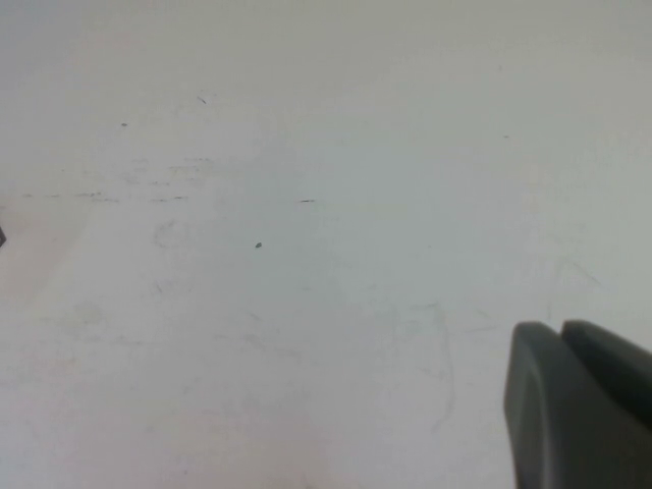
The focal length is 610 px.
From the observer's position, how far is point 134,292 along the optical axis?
1.045ft

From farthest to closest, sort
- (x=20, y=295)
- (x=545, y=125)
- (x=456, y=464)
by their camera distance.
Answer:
(x=545, y=125) > (x=20, y=295) > (x=456, y=464)

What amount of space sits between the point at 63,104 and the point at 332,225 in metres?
0.251

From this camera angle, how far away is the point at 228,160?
41.0cm

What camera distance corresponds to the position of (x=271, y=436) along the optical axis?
255mm

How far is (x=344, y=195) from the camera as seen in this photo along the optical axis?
14.90 inches

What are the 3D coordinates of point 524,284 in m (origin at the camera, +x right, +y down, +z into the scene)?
(0.107, 0.017, 0.319)

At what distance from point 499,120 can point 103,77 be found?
31.3 centimetres

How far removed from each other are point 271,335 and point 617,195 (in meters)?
0.232

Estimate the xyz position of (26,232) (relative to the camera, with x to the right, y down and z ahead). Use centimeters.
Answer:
(-16.7, -1.1, 35.7)

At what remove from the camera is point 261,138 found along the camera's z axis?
43.0 centimetres

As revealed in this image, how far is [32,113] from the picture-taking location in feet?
1.509

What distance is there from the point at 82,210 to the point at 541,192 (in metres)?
0.279

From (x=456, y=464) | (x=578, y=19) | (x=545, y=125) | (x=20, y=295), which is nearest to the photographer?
(x=456, y=464)

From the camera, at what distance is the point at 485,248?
13.40 inches

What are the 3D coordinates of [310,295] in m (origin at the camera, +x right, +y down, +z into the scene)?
(-0.004, 0.023, 0.316)

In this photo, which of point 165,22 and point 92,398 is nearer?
point 92,398

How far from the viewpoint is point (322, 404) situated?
0.266 metres

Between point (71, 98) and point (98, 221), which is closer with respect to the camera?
point (98, 221)

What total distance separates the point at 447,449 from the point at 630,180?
233 mm

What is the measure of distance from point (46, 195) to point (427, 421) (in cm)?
27.0

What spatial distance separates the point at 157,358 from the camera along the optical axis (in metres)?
0.286

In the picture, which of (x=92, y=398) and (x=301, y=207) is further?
(x=301, y=207)
